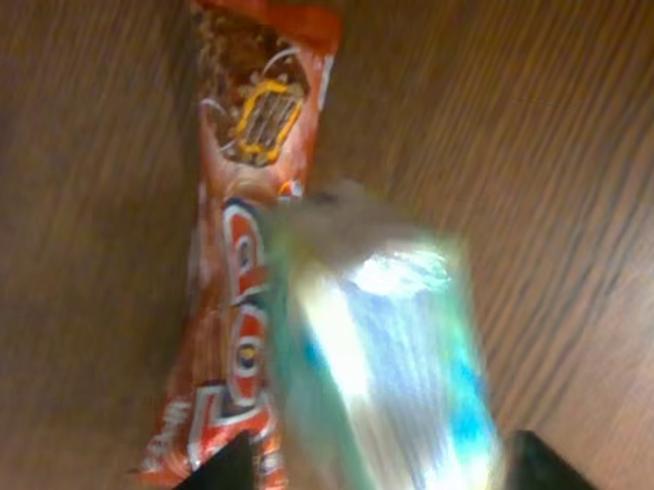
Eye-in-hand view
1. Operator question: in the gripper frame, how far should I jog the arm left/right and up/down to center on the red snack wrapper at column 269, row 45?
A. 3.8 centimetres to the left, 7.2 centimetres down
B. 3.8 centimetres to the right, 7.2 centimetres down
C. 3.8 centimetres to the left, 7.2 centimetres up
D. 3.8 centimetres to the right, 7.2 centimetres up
C
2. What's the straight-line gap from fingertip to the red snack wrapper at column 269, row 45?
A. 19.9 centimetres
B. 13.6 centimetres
B
